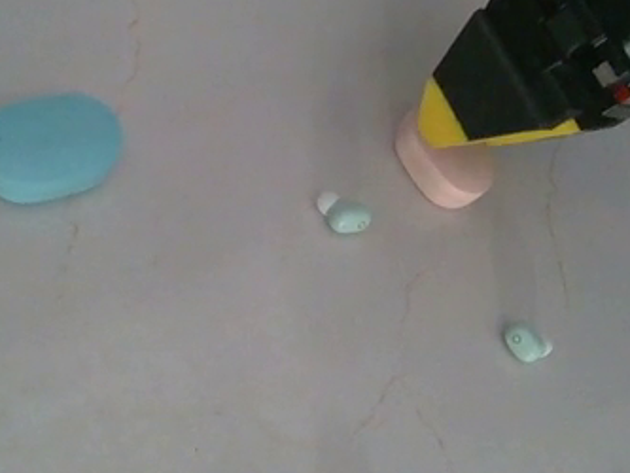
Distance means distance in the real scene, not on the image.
The point at 122,369 from the point at 420,383, distance? Reply in plain English. Close to 14.0 centimetres.
Please compare the point at 122,369 and the point at 146,27 and say which is nearer to the camera. Reply in plain English. The point at 122,369.
How much distance separates the camera from the point at 341,367? Reply in plain English. Approximately 34.2 centimetres.
When you look at this picture and think about how far things are from the camera, which would you say is nearer, the point at 420,383 or the point at 528,277? Reply in plain English. The point at 420,383, by the look of it.
the point at 74,44 or the point at 574,218 nearer to camera
Reply in plain English. It looks like the point at 74,44 is nearer.
What distance separates the point at 74,44 from the point at 528,277? Reply in plain English. It's about 26.8 centimetres.
